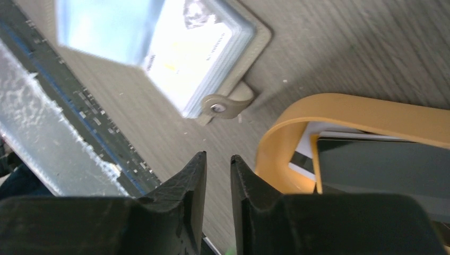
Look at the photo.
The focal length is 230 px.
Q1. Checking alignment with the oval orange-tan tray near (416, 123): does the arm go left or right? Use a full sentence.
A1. Aligning the TCP with the oval orange-tan tray near (416, 123) requires a shift to the right.

